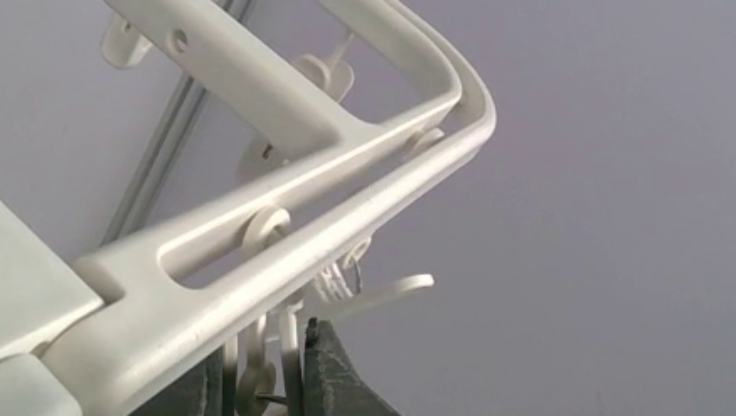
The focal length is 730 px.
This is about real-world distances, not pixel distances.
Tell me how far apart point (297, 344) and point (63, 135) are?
28.85 inches

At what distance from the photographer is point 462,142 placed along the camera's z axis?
0.185m

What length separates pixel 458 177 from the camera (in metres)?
0.764

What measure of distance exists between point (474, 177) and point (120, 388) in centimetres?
69.7

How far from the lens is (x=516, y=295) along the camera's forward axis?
0.743 m

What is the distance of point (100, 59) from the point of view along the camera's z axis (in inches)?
29.81

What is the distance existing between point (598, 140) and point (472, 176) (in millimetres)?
123

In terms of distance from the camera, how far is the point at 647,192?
696mm

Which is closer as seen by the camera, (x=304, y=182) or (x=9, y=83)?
(x=304, y=182)

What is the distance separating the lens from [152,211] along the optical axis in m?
0.931

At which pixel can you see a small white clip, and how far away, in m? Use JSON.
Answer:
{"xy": [266, 411], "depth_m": 0.109}

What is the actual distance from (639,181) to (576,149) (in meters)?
0.063

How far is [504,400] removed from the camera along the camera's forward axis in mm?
750

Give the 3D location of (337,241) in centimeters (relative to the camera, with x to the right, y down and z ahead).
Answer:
(-0.5, 0.6, 12.3)

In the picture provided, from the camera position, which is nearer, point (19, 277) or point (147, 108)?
point (19, 277)

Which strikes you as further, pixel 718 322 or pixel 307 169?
pixel 718 322

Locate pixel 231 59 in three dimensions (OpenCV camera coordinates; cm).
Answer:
(-2.9, -3.1, 15.2)

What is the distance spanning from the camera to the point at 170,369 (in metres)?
0.084
